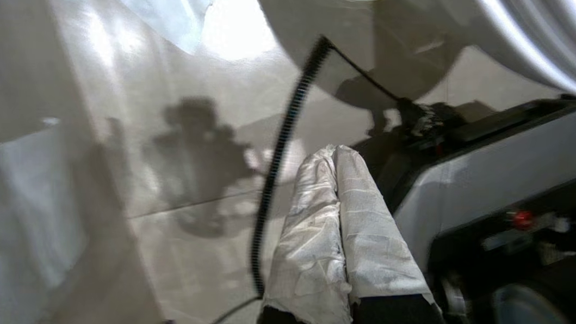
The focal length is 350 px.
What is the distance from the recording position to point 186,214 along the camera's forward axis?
635mm

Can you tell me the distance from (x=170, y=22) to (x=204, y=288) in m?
0.475

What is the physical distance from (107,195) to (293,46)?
1.243ft

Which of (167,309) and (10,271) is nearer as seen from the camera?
(10,271)

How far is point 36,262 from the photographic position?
0.207m

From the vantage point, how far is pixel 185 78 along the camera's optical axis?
0.568m

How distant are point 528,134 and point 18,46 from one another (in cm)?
59.7

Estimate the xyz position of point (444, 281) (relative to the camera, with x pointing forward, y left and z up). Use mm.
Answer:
(533, -245, -187)

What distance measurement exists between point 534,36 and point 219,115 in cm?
46.9

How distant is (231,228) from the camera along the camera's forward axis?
65.6 cm

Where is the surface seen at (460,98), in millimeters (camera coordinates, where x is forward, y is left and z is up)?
(646, -319, 116)

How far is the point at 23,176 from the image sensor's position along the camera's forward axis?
21.0 centimetres

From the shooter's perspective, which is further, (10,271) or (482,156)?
(482,156)

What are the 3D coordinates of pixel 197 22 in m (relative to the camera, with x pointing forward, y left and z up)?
(0.549, 0.136, 0.210)

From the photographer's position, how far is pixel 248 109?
1.950 feet

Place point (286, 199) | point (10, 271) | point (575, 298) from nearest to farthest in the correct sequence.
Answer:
point (10, 271), point (575, 298), point (286, 199)

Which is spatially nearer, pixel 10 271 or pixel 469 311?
pixel 10 271

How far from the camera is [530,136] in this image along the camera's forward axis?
400 mm

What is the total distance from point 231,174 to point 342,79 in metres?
0.253

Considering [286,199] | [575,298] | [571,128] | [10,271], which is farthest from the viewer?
[286,199]

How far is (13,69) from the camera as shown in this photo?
15.79 inches

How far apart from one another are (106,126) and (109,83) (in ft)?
0.222

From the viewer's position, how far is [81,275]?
42.9 cm
